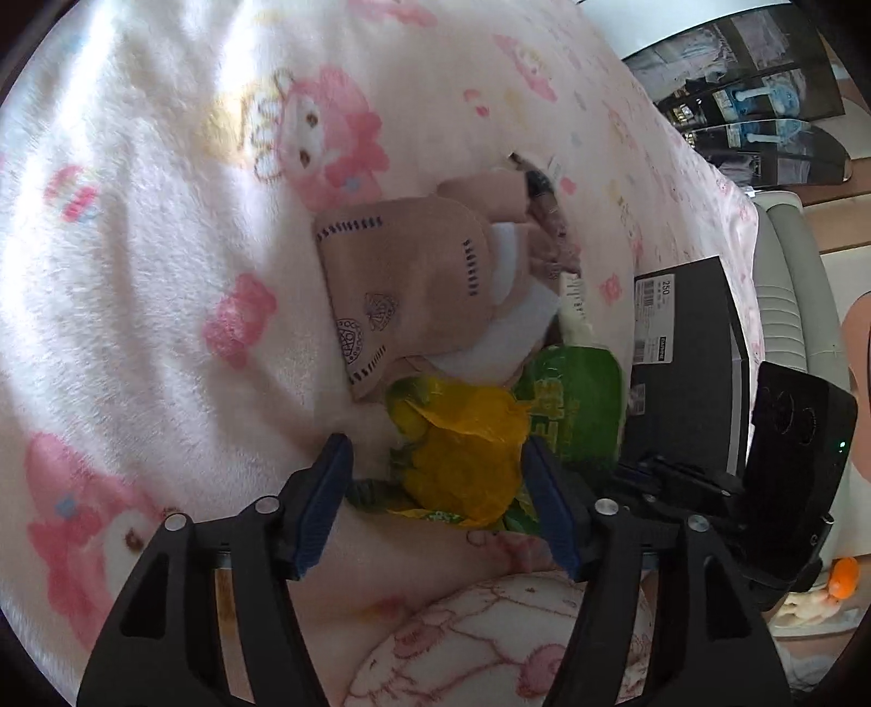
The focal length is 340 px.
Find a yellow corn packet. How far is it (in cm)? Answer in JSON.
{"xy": [464, 463], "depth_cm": 12.0}
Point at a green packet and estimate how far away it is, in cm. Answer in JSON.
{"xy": [577, 401], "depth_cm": 14.2}
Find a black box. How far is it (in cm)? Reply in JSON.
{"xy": [686, 359], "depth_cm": 24.1}
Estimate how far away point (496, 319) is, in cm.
14.7
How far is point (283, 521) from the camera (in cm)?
7.0
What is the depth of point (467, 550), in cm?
15.1
